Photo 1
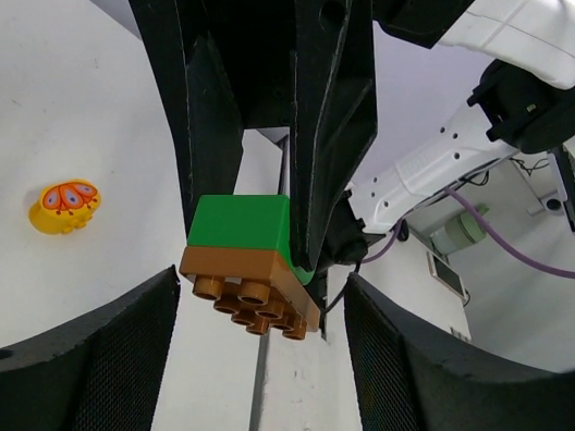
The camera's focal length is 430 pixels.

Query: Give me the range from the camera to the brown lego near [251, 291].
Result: Along the camera's viewing axis, the brown lego near [251, 291] is 126 millimetres out.
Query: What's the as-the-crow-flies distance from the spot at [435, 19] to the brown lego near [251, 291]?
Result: The 3D distance between the spot at [435, 19] and the brown lego near [251, 291] comes to 199 millimetres.
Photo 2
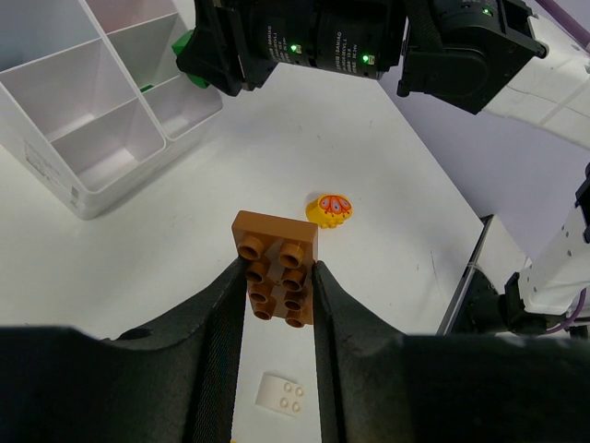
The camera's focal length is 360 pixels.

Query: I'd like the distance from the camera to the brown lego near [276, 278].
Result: The brown lego near [276, 278] appears at a camera distance of 121 millimetres.
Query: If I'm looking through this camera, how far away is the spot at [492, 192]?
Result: The picture puts the spot at [492, 192] at a depth of 798 millimetres.
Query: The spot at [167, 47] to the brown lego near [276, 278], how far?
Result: A straight line from the spot at [167, 47] to the brown lego near [276, 278] would be 390 millimetres long.
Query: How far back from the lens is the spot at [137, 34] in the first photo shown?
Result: The spot at [137, 34] in the first photo shown lies at roughly 690 millimetres from the camera.
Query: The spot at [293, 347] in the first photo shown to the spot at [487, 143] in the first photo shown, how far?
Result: The actual distance between the spot at [293, 347] in the first photo shown and the spot at [487, 143] in the first photo shown is close to 340 millimetres.
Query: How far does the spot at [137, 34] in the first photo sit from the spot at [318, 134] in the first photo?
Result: The segment joining the spot at [318, 134] in the first photo and the spot at [137, 34] in the first photo has a length of 667 millimetres.
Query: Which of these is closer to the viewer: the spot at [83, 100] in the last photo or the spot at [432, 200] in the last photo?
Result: Of the spot at [432, 200] in the last photo and the spot at [83, 100] in the last photo, the one nearer the lens is the spot at [83, 100] in the last photo.
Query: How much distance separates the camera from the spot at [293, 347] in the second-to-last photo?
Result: The camera is separated from the spot at [293, 347] in the second-to-last photo by 563 millimetres.
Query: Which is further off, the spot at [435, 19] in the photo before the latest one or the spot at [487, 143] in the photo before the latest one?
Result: As for the spot at [435, 19] in the photo before the latest one and the spot at [487, 143] in the photo before the latest one, the farther away is the spot at [487, 143] in the photo before the latest one.
